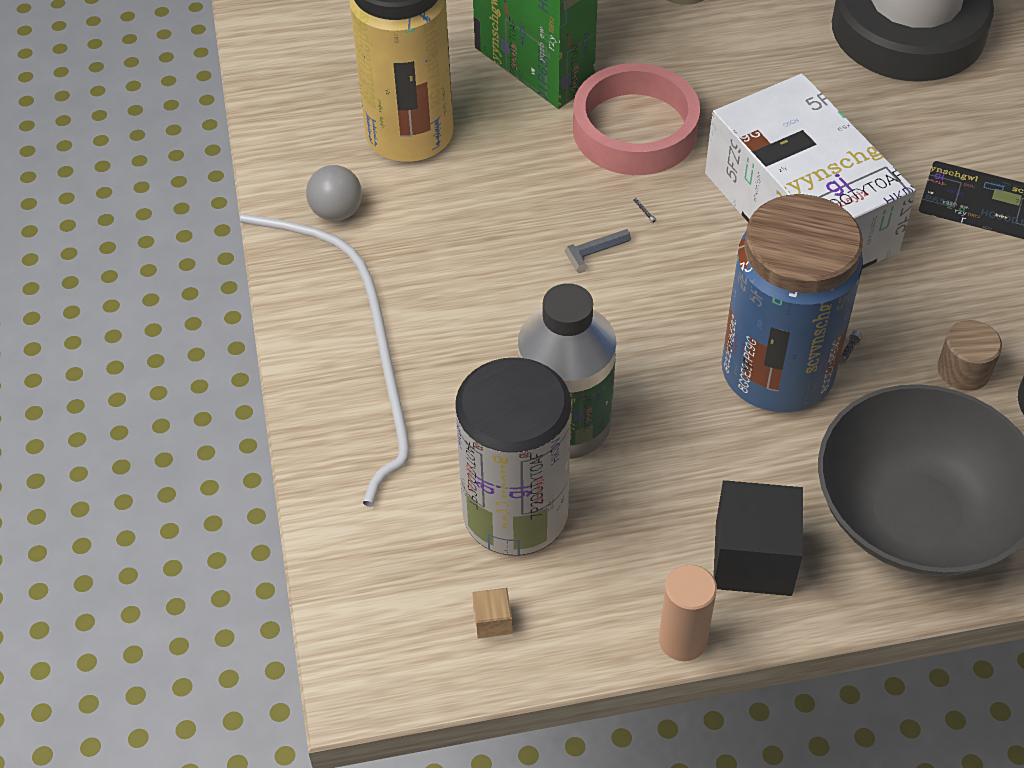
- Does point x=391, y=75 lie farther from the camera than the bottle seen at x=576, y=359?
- yes
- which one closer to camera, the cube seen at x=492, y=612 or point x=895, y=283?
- the cube seen at x=492, y=612
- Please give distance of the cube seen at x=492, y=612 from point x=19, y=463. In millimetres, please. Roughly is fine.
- 984 millimeters
